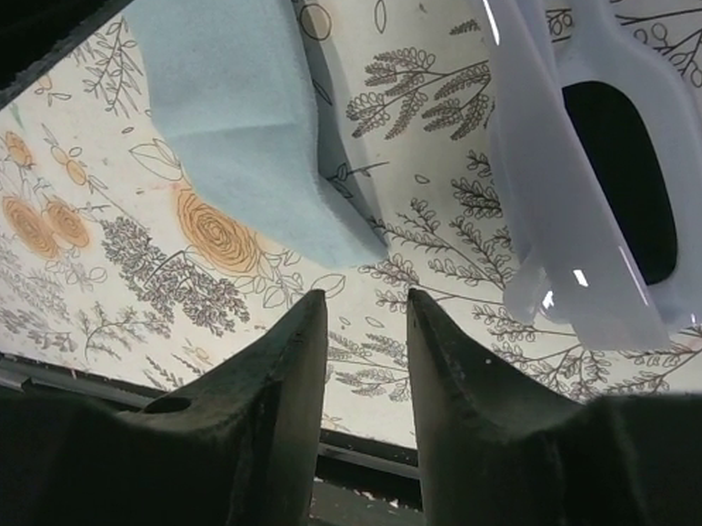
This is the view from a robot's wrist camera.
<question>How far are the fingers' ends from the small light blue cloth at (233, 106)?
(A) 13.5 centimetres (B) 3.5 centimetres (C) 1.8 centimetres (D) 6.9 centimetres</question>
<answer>(D) 6.9 centimetres</answer>
